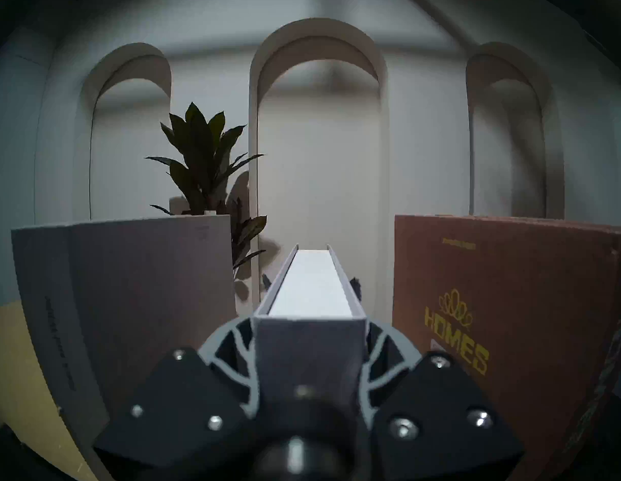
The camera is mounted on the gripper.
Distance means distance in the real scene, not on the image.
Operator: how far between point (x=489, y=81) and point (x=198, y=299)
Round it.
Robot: 221 cm
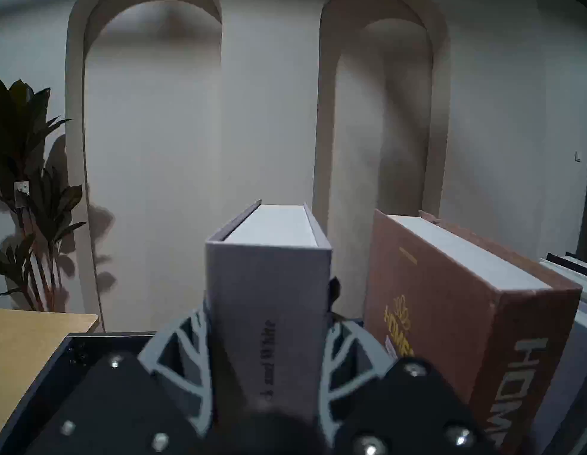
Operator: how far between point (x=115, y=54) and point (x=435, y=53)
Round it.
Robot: 188 cm
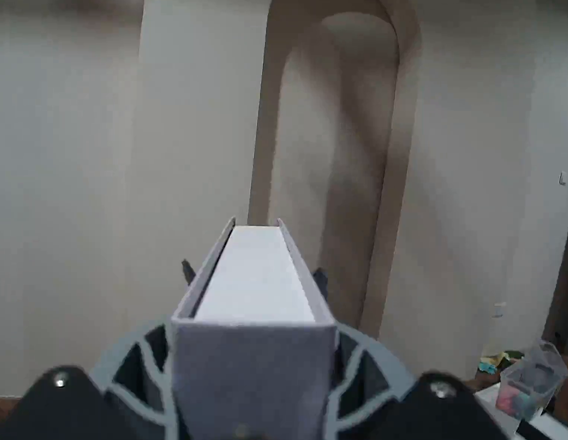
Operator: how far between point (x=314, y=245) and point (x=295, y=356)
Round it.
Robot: 185 cm
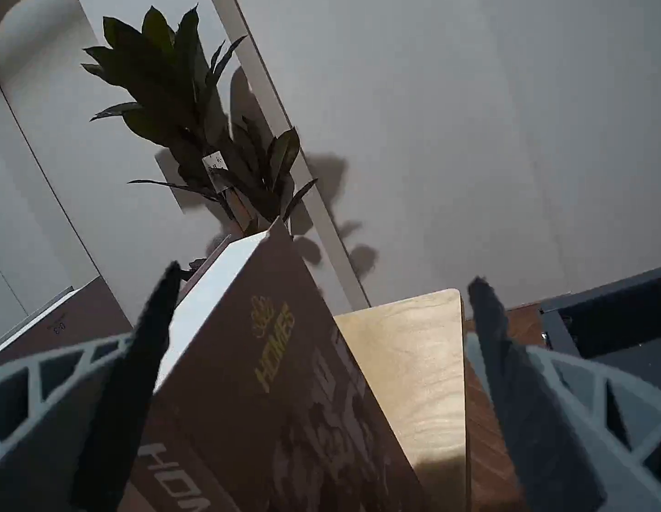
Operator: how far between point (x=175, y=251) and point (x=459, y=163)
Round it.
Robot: 131 cm
